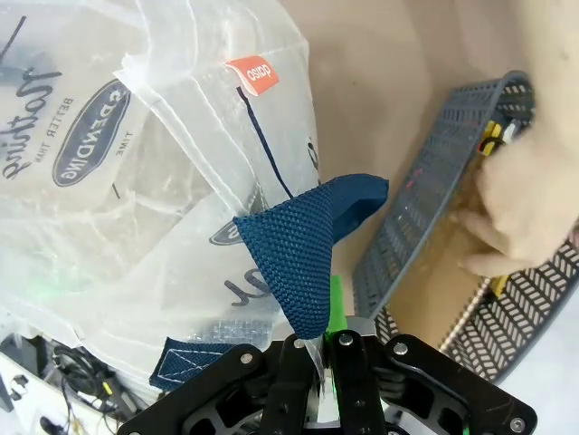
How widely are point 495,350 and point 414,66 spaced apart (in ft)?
1.167

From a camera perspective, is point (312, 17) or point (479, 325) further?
point (479, 325)

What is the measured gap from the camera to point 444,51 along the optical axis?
0.305m

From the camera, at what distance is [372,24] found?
30.1cm

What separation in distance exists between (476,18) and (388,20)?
0.113 m

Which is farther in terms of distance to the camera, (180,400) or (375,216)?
(375,216)

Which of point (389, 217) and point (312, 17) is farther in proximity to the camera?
point (389, 217)

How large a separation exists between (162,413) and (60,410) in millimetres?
1075

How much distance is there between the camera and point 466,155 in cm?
23.4

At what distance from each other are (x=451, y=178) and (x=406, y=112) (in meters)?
0.121

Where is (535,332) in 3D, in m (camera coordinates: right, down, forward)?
(0.285, 0.125, 0.291)

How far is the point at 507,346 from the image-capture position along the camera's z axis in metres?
0.321

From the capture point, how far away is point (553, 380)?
43.6 centimetres

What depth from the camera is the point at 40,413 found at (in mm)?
710

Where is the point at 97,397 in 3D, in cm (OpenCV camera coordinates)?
(-55.5, 49.7, 73.4)

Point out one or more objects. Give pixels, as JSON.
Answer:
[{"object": "strap", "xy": [303, 250]}]

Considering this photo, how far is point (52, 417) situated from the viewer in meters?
0.718

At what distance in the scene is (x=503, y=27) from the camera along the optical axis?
0.284 m
